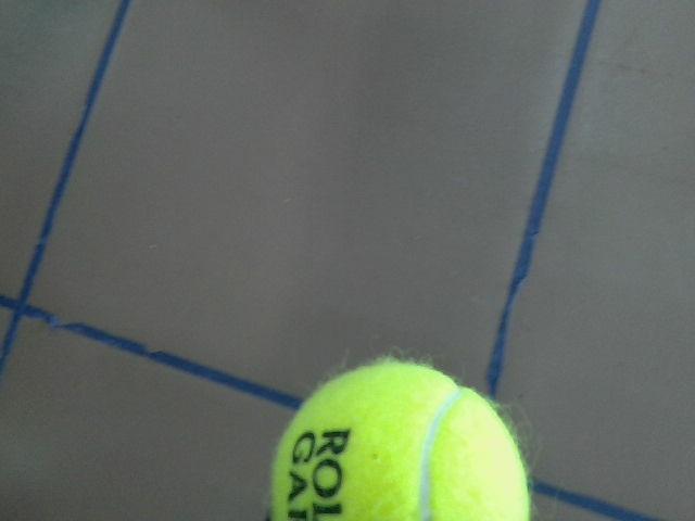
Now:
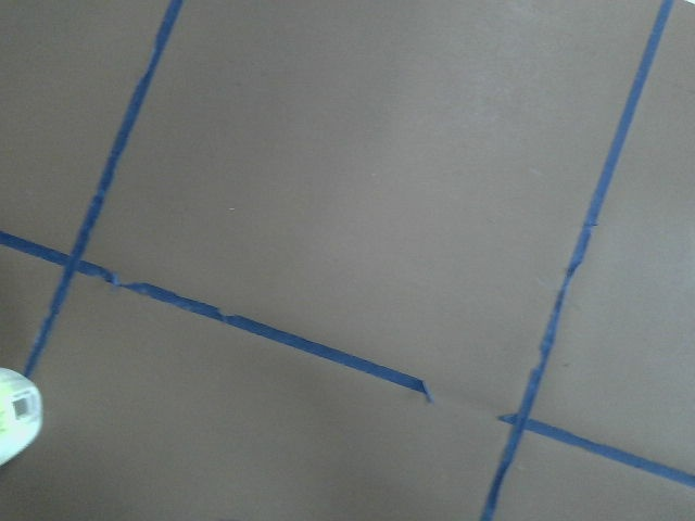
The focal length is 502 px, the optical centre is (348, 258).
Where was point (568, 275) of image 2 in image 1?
[511, 291]
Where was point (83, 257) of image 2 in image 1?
[27, 302]
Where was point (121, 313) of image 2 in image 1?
[58, 353]
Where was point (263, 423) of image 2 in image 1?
[186, 465]
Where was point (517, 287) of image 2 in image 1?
[452, 308]
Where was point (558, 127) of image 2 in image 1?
[489, 129]
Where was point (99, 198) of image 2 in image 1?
[40, 246]
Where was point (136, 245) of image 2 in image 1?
[72, 288]
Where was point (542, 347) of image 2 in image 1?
[488, 377]
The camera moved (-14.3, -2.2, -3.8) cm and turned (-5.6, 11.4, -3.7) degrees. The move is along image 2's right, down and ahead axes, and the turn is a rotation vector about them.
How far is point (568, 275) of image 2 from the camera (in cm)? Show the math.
Same point in image 1: (511, 291)
Lens distortion: small
Without the rotation = (511, 291) rotated by (5.6, -11.4, 3.7) degrees = (405, 248)
Shift in x = 405 - 568 = -163 px
Pixels from centre = 405 - 348 = 57 px
Depth = (focal length · move right - pixels from centre · move ahead) / shift = (502 · (-14.3) - 57 · (-3.8)) / (-163) = (-7178.6 - (-216.6)) / (-163) = -6962 / (-163) = 42.7 cm
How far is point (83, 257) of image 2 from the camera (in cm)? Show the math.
Same point in image 1: (27, 302)
Lens distortion: small
Without the rotation = (27, 302) rotated by (5.6, -11.4, 3.7) degrees = (-137, 228)
Shift in x = -137 - 83 = -220 px
Pixels from centre = -137 - 348 = -485 px
Depth = (focal length · move right - pixels from centre · move ahead) / shift = (502 · (-14.3) - (-485) · (-3.8)) / (-220) = (-7178.6 - 1843) / (-220) = -9021.6 / (-220) = 41.0 cm
